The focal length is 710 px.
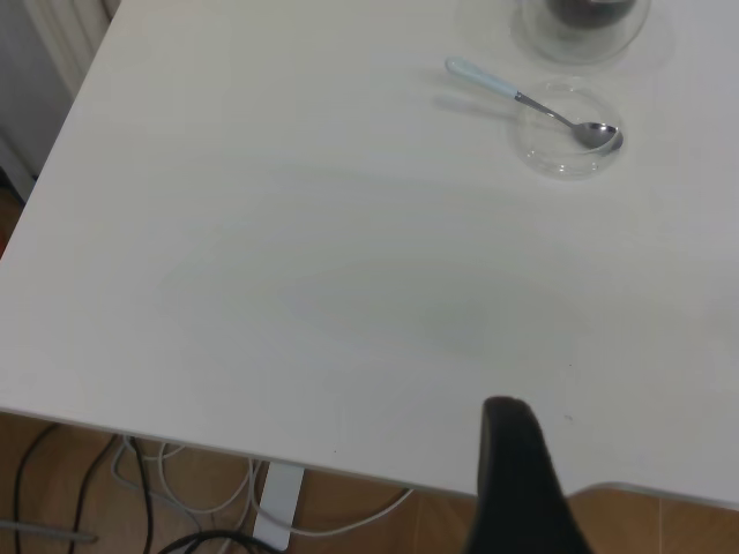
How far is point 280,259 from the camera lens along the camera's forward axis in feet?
1.69

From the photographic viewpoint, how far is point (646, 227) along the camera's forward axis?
0.52m

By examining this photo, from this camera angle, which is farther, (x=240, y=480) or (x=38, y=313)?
(x=240, y=480)

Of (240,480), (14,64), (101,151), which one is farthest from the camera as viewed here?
(240,480)

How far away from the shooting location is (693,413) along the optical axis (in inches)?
18.19

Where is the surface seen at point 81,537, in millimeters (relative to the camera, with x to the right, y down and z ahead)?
(-473, 404, 1144)

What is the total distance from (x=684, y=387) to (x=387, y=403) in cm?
19.5

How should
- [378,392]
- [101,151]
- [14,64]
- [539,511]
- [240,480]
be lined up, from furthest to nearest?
[240,480], [14,64], [101,151], [378,392], [539,511]

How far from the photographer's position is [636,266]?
51.0 cm

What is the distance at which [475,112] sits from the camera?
0.57 metres

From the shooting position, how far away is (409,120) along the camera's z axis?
1.867ft

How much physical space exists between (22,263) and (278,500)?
75.7 cm

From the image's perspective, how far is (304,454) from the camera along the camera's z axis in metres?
0.45

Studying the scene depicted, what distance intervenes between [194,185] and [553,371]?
0.30 meters

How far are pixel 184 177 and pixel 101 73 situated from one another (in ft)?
0.43

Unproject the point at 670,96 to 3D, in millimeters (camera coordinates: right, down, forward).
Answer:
(236, -153, 576)

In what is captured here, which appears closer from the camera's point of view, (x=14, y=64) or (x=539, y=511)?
(x=539, y=511)

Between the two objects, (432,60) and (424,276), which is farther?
(432,60)

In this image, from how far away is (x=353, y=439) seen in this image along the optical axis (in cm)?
45.7

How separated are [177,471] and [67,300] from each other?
0.77 m

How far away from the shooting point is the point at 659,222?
0.53 meters

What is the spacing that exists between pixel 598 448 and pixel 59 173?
1.446ft

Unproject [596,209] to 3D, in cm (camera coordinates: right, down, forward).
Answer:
(16.4, -5.7, 53.1)
